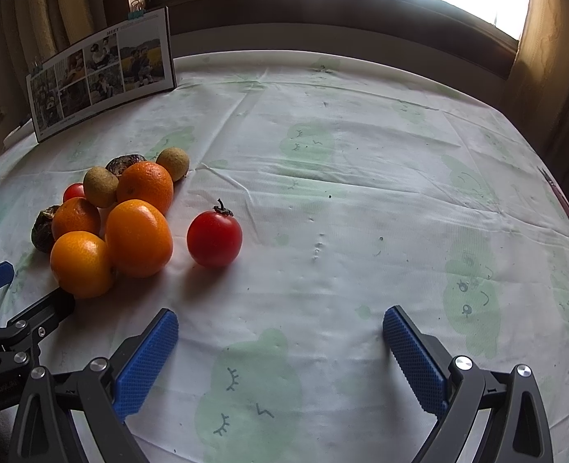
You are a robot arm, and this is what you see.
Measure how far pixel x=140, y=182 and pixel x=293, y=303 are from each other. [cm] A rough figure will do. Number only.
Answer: 11
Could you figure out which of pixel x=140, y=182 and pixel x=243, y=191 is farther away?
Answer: pixel x=243, y=191
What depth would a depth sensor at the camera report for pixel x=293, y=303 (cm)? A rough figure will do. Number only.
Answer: 12
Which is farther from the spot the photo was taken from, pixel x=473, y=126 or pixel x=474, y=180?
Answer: pixel x=473, y=126
